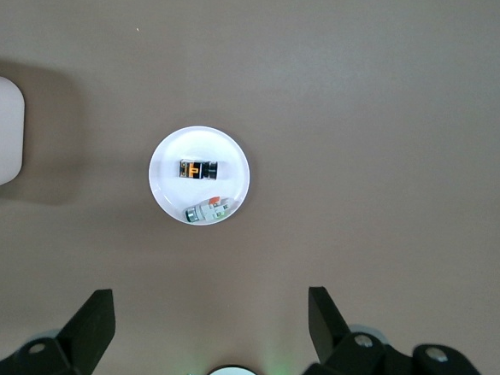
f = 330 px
Prompt: How far are the fingers' ends from the switch at pixel column 198, row 169?
Response: roughly 43.2cm

